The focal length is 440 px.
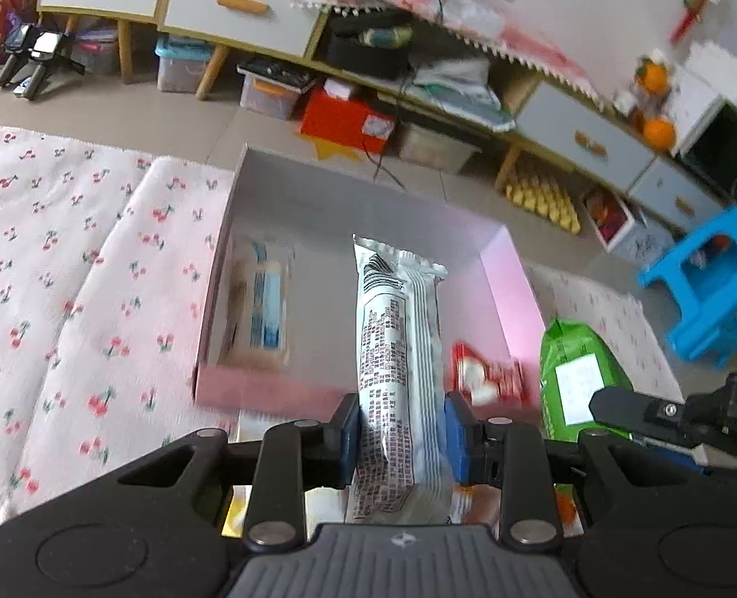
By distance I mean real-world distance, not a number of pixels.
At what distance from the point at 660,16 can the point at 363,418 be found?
1520 millimetres

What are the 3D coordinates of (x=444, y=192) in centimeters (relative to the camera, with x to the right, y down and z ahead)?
(19.6, -27.7, 111.5)

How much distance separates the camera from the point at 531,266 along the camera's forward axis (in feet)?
1.49

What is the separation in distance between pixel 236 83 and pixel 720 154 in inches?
56.25

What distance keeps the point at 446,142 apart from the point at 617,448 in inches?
44.12

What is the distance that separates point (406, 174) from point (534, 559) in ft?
3.62

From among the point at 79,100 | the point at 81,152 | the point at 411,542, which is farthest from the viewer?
the point at 79,100

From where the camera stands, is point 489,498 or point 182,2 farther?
point 182,2

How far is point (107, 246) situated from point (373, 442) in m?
0.24

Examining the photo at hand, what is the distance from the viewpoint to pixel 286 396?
0.22 m

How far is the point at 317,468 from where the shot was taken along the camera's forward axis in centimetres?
10.1

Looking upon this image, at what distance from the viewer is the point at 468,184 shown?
1.19 metres

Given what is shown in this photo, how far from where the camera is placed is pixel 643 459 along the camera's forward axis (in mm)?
76

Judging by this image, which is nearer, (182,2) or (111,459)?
(111,459)

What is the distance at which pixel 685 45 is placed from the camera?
97.6 cm

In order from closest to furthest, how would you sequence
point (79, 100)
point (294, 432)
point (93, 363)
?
point (294, 432) → point (93, 363) → point (79, 100)

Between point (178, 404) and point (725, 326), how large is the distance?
1.45 metres

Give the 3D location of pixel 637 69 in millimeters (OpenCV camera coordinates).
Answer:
(780, -685, 1000)

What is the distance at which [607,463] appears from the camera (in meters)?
0.08

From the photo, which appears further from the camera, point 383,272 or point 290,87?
point 290,87

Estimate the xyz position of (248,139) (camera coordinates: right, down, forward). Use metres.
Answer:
(-0.283, -0.369, 0.960)

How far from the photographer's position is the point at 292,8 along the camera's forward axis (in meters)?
0.80

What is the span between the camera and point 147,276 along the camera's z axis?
10.48 inches
